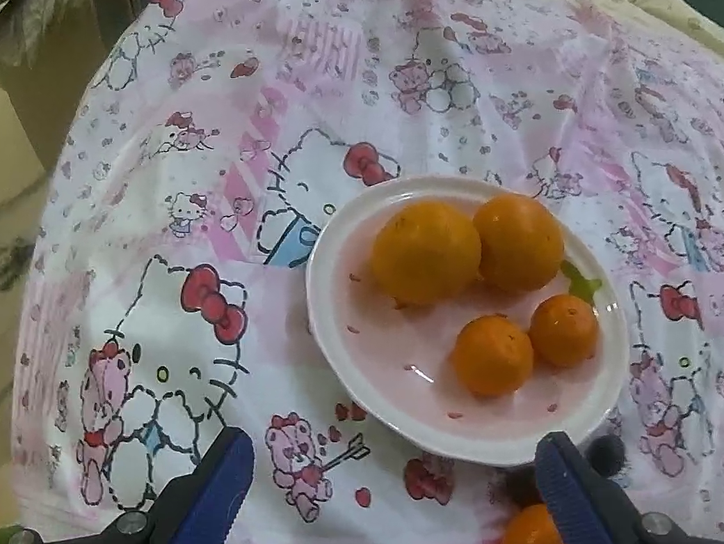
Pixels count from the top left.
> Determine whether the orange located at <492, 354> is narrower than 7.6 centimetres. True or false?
true
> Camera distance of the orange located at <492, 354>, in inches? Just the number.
9
